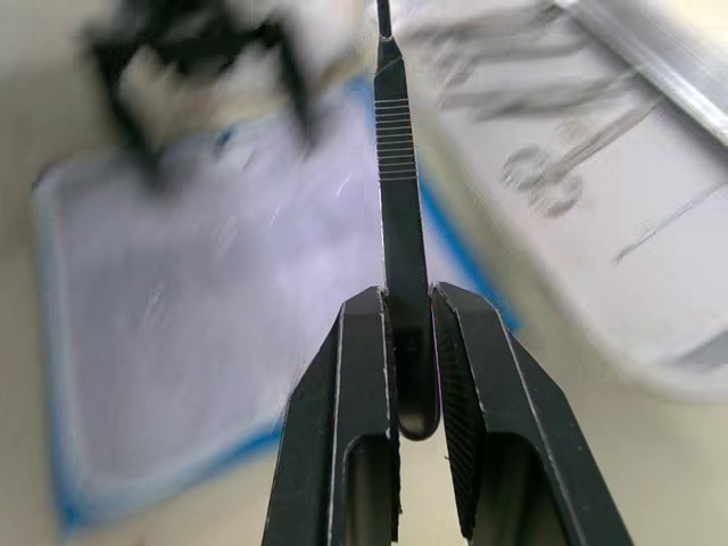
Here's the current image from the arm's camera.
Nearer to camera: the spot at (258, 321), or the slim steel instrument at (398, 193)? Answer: slim steel instrument at (398, 193)
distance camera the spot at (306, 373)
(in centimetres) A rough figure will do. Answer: 7
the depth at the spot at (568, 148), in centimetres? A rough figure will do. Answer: 25
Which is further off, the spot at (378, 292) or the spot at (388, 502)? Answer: spot at (378, 292)
